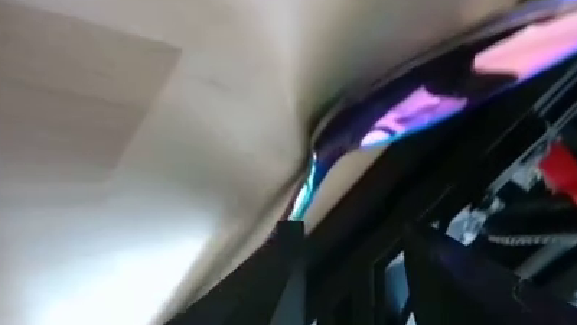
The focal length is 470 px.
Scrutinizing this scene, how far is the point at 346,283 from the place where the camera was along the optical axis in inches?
5.82

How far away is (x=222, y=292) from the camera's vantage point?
71mm

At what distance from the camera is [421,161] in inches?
5.31

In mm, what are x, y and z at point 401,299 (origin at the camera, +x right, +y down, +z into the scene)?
(36, 43, 145)

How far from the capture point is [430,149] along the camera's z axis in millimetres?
134

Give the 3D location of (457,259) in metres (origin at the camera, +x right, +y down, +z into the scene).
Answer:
(0.031, 0.018, 0.084)

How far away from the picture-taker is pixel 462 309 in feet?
0.250

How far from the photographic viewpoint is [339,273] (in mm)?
150

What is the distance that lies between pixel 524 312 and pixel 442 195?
6.9 centimetres

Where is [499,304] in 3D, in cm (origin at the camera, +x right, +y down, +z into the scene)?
(3.1, 2.1, 6.7)

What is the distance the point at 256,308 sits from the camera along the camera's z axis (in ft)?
0.217

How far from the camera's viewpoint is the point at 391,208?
0.140 metres

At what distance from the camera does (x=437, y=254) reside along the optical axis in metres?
0.087
